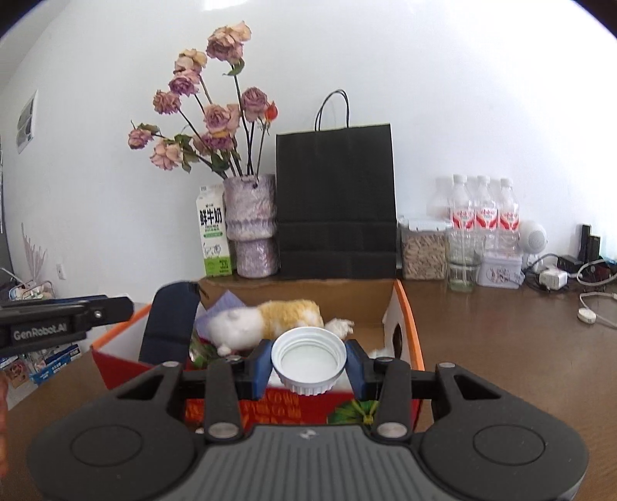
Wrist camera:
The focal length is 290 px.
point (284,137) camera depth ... 57.7 cm.
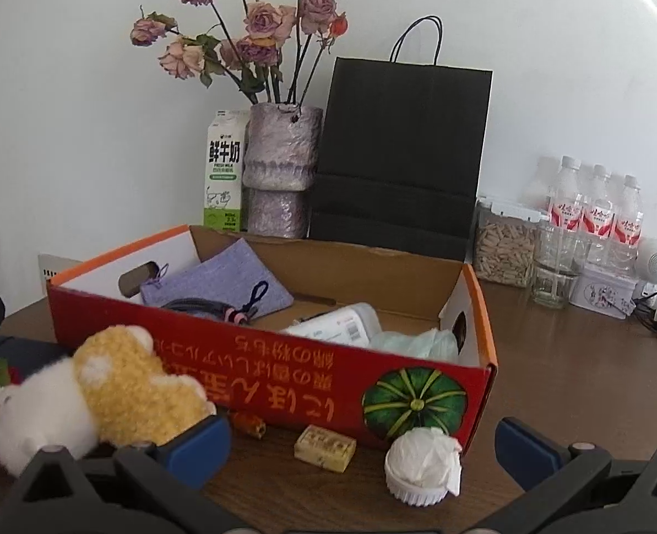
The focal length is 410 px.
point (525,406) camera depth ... 29.0 cm.
